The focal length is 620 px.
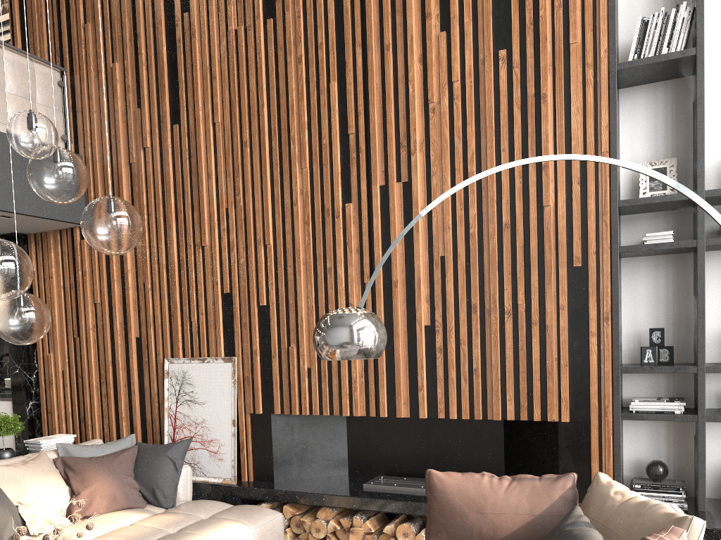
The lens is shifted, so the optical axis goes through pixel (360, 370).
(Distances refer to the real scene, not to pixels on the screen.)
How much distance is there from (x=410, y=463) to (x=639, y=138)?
2761 millimetres

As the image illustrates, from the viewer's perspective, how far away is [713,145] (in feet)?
12.5

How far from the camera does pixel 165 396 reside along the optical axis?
16.8ft

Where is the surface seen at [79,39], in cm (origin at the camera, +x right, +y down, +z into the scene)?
(-242, -286, 531)

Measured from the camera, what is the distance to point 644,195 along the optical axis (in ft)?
12.7

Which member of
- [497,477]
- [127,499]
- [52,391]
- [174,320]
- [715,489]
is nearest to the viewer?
[497,477]

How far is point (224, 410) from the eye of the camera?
4869mm

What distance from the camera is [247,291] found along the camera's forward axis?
479 cm

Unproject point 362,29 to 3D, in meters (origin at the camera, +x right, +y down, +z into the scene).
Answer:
(0.01, -2.34, 4.23)

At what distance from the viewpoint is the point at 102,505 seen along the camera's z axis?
436 cm

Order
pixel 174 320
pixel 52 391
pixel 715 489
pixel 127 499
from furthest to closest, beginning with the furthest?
pixel 52 391, pixel 174 320, pixel 127 499, pixel 715 489

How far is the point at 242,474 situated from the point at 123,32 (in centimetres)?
377

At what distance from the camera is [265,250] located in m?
4.69

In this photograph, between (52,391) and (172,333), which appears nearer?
(172,333)

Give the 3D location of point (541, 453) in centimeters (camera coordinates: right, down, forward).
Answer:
(119, 55, 406)

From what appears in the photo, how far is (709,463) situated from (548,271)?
163 cm

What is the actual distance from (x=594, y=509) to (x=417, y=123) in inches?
107

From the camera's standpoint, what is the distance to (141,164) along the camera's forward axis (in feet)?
16.8

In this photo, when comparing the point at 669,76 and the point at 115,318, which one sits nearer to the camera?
the point at 669,76

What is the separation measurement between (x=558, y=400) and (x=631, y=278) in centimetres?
100

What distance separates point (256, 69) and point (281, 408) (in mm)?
2562

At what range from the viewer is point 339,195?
14.3ft
